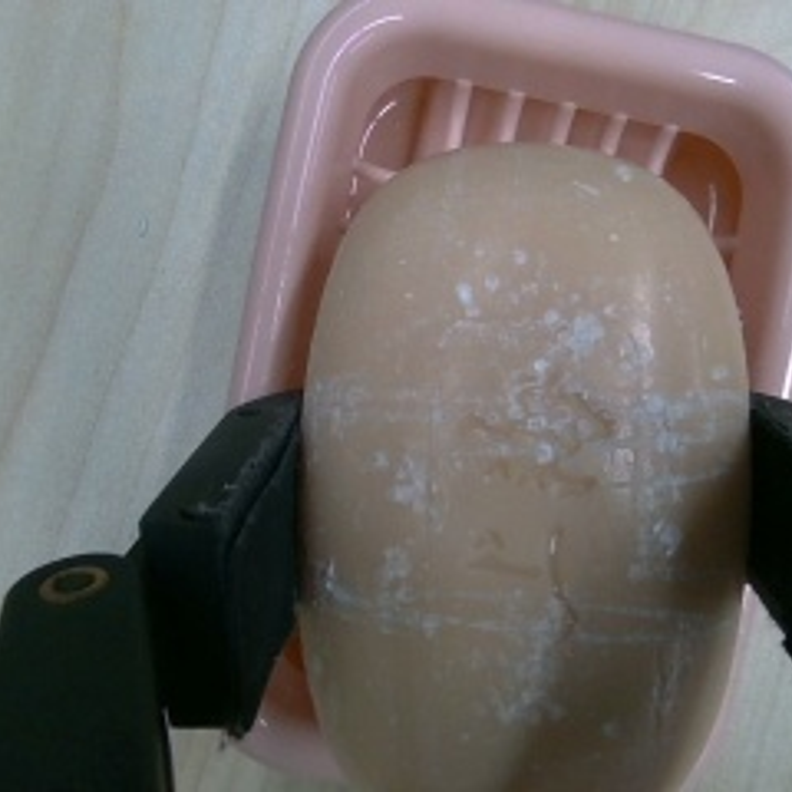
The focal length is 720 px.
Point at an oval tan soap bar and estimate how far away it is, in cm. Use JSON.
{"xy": [526, 516], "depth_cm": 7.5}
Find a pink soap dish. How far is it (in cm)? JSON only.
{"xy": [427, 77], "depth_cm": 11.8}
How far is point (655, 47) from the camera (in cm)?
10.9
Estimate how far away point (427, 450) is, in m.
0.076
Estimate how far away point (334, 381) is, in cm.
8.1
